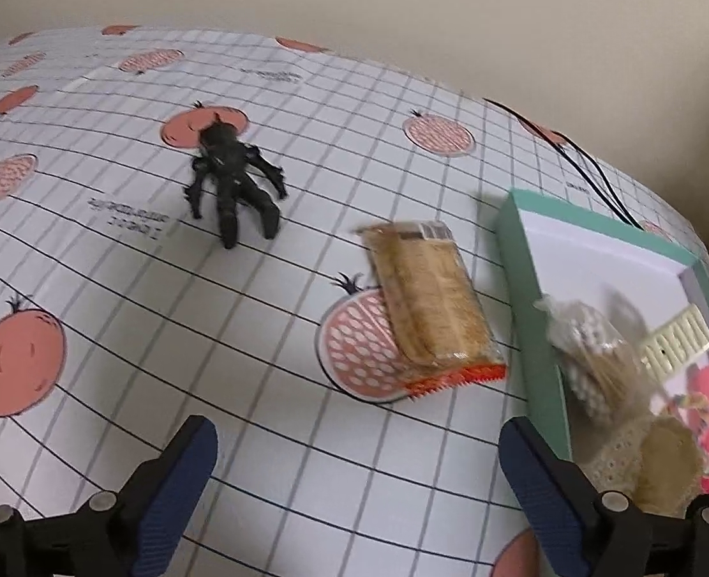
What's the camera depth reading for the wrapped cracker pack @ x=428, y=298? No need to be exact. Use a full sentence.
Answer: The camera depth at the wrapped cracker pack @ x=428, y=298 is 18 cm.
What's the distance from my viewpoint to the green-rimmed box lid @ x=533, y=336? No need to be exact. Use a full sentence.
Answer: Measured from the camera, the green-rimmed box lid @ x=533, y=336 is 19 cm away.
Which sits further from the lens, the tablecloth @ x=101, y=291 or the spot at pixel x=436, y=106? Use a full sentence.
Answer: Of the spot at pixel x=436, y=106 and the tablecloth @ x=101, y=291, the more distant from the viewpoint is the spot at pixel x=436, y=106.
